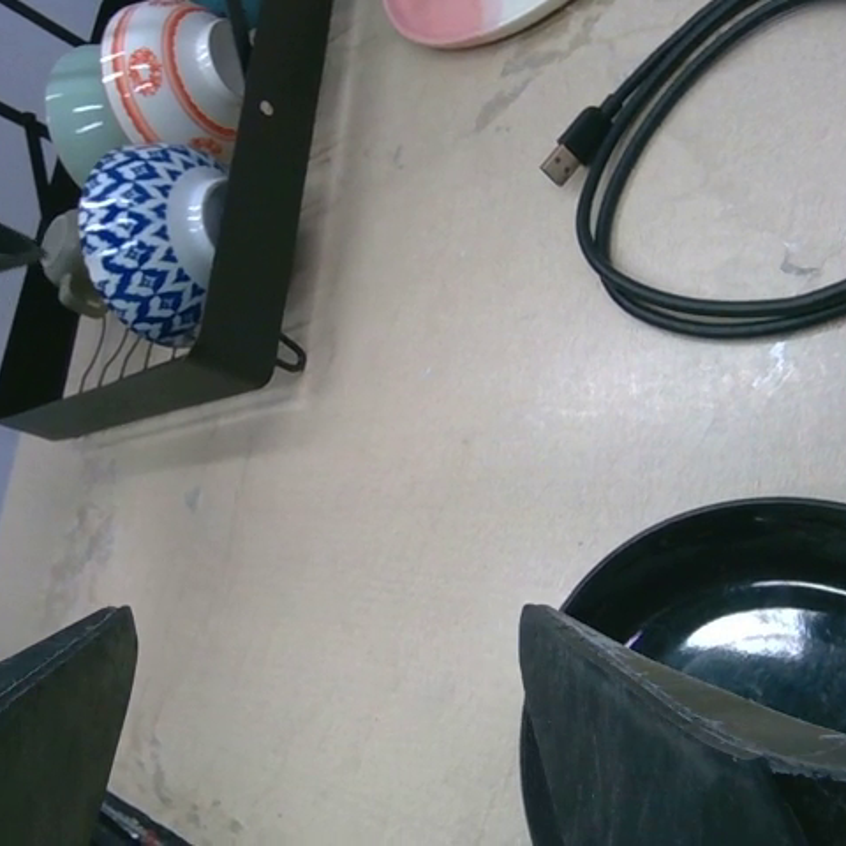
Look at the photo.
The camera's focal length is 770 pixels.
(1) which way does the black plate at (804, 600) need to move to get to the blue-and-white patterned dish at (155, 185)? left or right?
Solution: Left
(2) In this gripper camera view, is the blue-and-white patterned dish at (155, 185) too wide to fit between fingers that open to 10 cm?
Solution: Nope
(3) To get to the blue-and-white patterned dish at (155, 185), does the black plate at (804, 600) need to travel up or down in the frame?
Solution: Up
